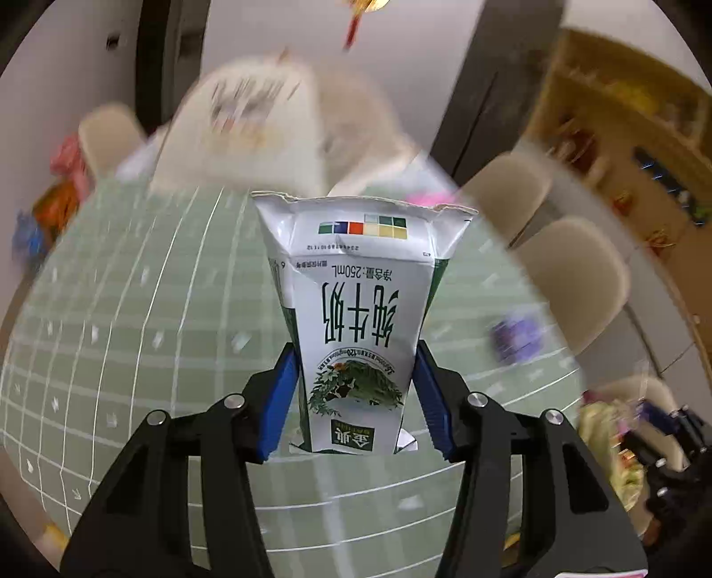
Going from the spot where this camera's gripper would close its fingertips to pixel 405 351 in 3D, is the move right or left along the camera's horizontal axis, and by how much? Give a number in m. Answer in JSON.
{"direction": "right", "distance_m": 0.021}

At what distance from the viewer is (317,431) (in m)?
0.134

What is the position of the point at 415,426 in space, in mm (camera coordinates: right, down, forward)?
(64, 147, 249)

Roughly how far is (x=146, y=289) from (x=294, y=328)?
0.973 feet

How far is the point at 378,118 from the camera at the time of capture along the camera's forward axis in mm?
636

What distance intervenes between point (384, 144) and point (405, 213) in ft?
2.222

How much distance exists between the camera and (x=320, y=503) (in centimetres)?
17.9

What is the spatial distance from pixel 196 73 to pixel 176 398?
3.728 metres

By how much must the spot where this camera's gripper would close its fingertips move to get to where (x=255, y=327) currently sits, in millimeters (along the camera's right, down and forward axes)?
(-109, 14, 156)

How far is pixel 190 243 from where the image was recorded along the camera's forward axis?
344mm

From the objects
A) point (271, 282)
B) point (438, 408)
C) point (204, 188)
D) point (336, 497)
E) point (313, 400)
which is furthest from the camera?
point (204, 188)

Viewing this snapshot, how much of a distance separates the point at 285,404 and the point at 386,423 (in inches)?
2.30

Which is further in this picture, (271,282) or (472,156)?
(472,156)

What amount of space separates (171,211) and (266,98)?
26.8cm

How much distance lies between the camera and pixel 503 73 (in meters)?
1.068

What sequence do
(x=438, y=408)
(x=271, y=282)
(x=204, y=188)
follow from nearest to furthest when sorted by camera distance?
1. (x=438, y=408)
2. (x=271, y=282)
3. (x=204, y=188)

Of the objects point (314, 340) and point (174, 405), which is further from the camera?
point (174, 405)

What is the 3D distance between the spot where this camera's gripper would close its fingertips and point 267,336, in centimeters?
17.9

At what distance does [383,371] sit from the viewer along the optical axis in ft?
0.361

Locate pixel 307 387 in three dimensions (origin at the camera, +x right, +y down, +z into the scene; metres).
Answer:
(-0.021, 0.048, 0.117)

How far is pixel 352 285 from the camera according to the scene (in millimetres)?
98

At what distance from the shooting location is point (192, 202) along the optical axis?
0.408 metres

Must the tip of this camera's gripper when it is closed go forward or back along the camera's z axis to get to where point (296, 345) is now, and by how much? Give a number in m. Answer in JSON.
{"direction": "back", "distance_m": 0.023}

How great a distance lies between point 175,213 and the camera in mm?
380

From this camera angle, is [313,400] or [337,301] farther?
[313,400]

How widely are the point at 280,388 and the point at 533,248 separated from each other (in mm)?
956

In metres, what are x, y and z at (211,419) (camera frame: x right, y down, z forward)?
(-0.042, 0.040, 0.065)
